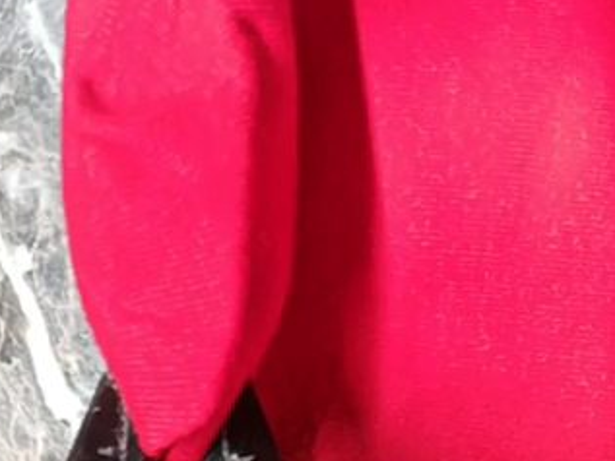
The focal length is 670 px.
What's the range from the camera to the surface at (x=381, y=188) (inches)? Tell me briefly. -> I'd say 3.5 inches.
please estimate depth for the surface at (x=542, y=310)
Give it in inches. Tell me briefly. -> It's 3.3 inches away.
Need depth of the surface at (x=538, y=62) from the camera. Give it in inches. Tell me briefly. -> Around 3.3 inches.
